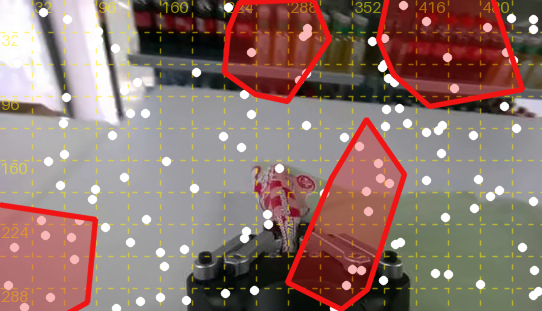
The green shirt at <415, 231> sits two hundred eighty-one millimetres from the camera.
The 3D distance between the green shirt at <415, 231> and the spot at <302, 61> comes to nine hundred ten millimetres.
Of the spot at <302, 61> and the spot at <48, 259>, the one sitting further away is the spot at <302, 61>.
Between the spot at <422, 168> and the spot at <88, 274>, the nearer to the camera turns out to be the spot at <88, 274>.
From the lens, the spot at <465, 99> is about one thousand four hundred three millimetres away.
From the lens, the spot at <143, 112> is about four hundred forty-two millimetres away.
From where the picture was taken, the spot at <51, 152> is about three hundred twenty-seven millimetres away.
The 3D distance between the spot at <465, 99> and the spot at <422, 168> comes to one thousand three hundred fourteen millimetres.
